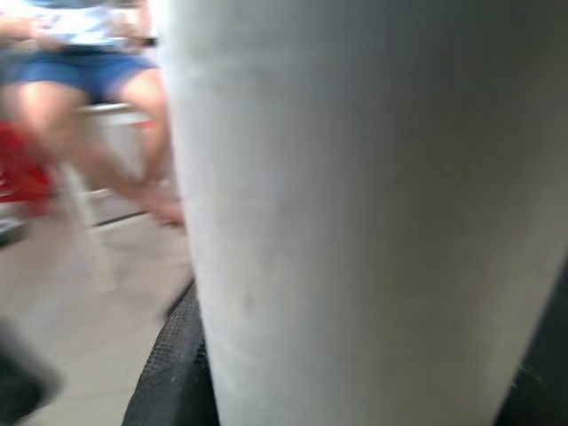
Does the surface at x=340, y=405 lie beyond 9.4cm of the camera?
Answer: no
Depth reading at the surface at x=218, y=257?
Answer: Roughly 6.2cm.
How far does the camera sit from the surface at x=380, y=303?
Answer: Around 5.4cm.
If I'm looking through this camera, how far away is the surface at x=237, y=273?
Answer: Around 6.0cm.
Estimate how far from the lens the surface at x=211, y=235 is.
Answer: Around 6.2cm.
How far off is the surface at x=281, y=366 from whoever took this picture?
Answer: Somewhere near 6.0cm.
